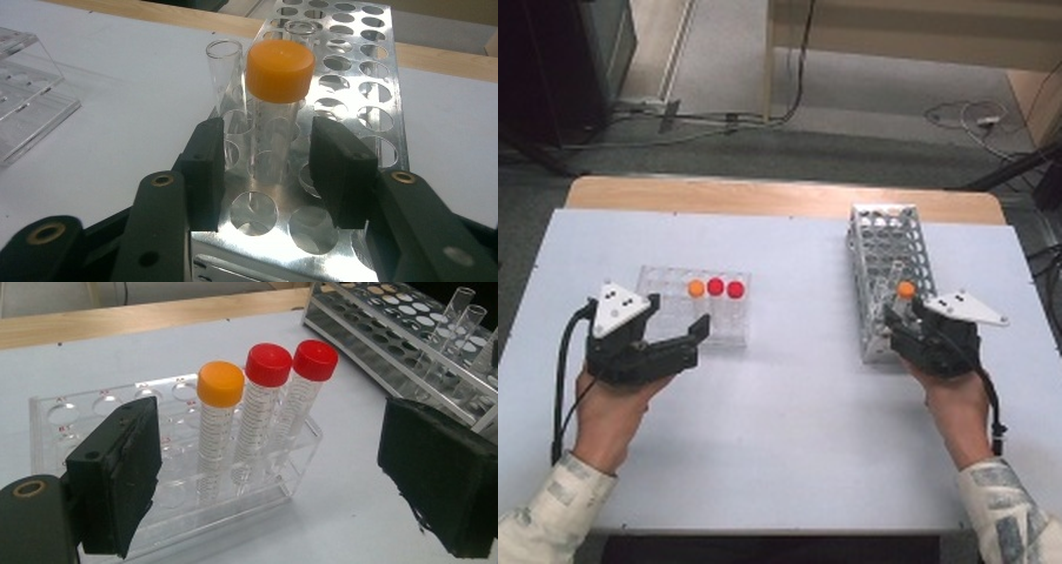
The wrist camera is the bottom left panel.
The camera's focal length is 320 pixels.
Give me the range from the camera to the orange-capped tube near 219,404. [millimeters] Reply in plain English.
From the lens, the orange-capped tube near 219,404 is about 141 mm away.
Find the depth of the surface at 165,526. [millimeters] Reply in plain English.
The surface at 165,526 is at a depth of 214 mm.
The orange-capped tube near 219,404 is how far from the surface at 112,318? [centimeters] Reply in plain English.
distance from the surface at 112,318 to the orange-capped tube near 219,404 is roughly 34.4 cm
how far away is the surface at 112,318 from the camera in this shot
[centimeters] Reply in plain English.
The depth of the surface at 112,318 is 41.2 cm.
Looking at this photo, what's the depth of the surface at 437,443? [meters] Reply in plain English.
The z-distance from the camera to the surface at 437,443 is 0.078 m.
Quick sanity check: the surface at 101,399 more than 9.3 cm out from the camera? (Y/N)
Y.
